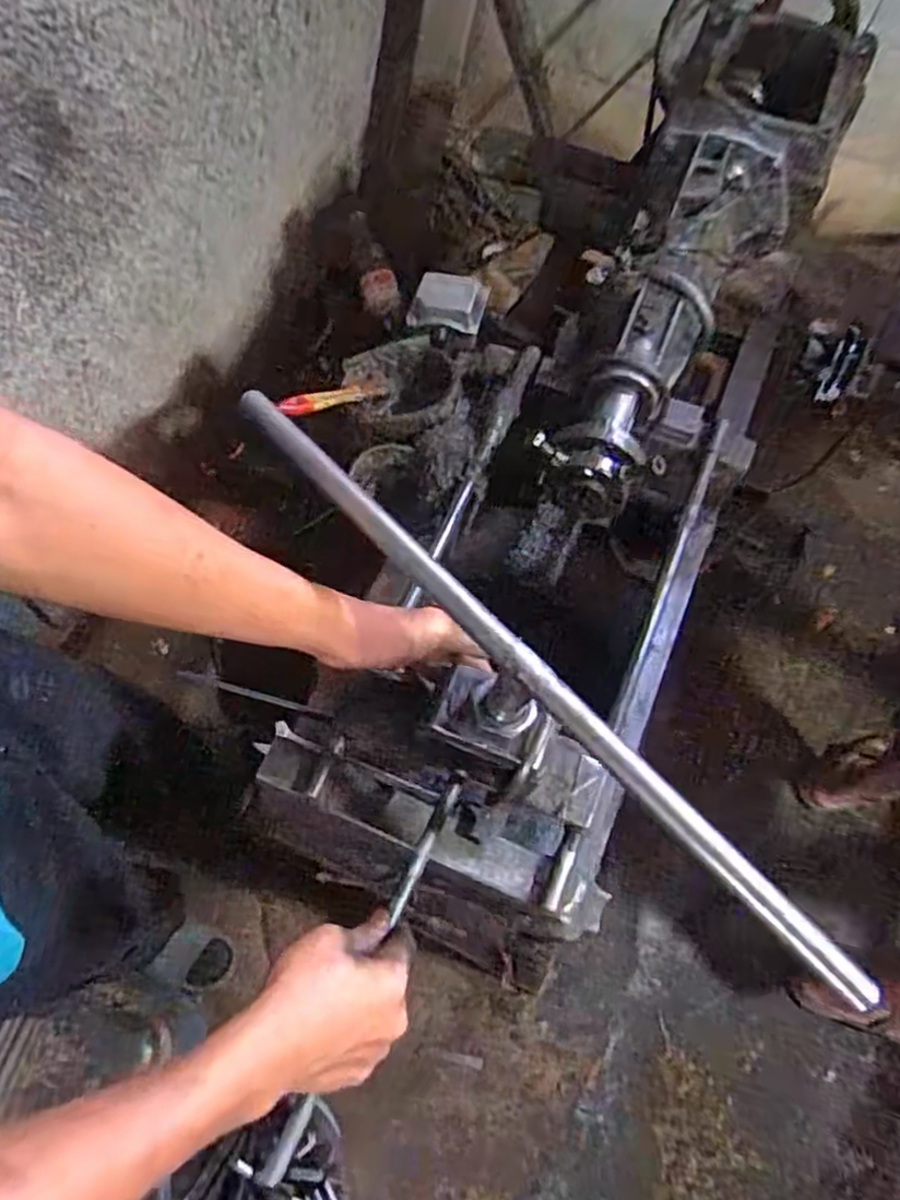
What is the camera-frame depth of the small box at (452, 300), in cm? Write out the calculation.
Edges: (413, 298), (485, 309)
Real size across the line of sight: about 8.8 cm
Size in the image = sqrt((485 - 413)^2 + (309 - 298)^2) = 73 px
Focal length: about 730 px
Depth = focal length * real size / size in the image = 730 * 8.8 / 73 = 88.0 cm
